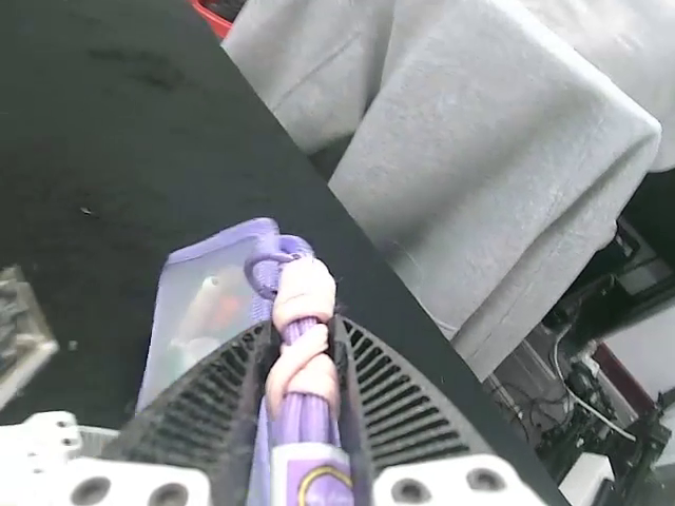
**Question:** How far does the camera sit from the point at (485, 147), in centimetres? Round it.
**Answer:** 57 cm.

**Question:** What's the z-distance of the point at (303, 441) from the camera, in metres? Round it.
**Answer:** 0.10 m.

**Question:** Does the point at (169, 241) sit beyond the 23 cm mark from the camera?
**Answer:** Yes.

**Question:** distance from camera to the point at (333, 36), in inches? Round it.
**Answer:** 24 in.

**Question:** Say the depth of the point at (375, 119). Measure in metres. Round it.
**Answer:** 0.64 m.

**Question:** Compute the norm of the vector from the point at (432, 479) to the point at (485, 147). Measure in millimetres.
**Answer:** 546 mm.

